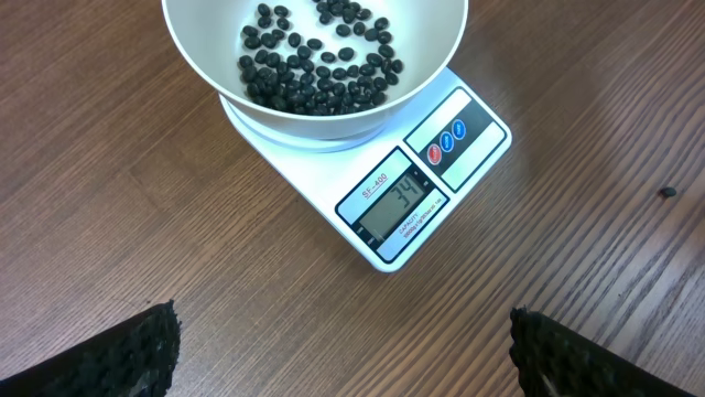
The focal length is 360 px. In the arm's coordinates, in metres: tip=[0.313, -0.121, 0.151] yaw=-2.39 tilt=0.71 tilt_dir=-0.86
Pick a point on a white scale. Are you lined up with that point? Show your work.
White scale: pixel (386, 181)
Spot straight below the gripper: (342, 304)
Error right in the picture ≈ 0.030 m
Error up in the picture ≈ 0.086 m
Picture right, in the arm's axes = (cos(yaw), sin(yaw)) = (cos(-2.39), sin(-2.39)) = (-0.731, -0.683)
Picture up, in the arm's axes = (-sin(yaw), cos(yaw)) = (0.683, -0.731)
Move = error right × picture right + error up × picture up = 0.030 × (-0.731, -0.683) + 0.086 × (0.683, -0.731) = (0.037, -0.083) m
Target = tip + move = (0.313, -0.121) + (0.037, -0.083) = (0.350, -0.204) m
Length of the move = √(0.037² + (-0.083)²) = 0.091 m
Lined up (within 0.02 m)? 0.091 ≥ 0.02, so no
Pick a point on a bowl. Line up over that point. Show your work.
Bowl: pixel (206, 22)
Spot straight below the gripper: (342, 304)
Error right in the picture ≈ -0.088 m
Error up in the picture ≈ 0.165 m
Picture right, in the arm's axes = (cos(yaw), sin(yaw)) = (cos(-2.39), sin(-2.39)) = (-0.731, -0.683)
Picture up, in the arm's axes = (-sin(yaw), cos(yaw)) = (0.683, -0.731)
Move = error right × picture right + error up × picture up = -0.088 × (-0.731, -0.683) + 0.165 × (0.683, -0.731) = (0.177, -0.061) m
Target = tip + move = (0.313, -0.121) + (0.177, -0.061) = (0.490, -0.182) m
Length of the move = √(0.177² + (-0.061)²) = 0.187 m
Lined up to begin with (within 0.02 m)? 0.187 ≥ 0.02, so no
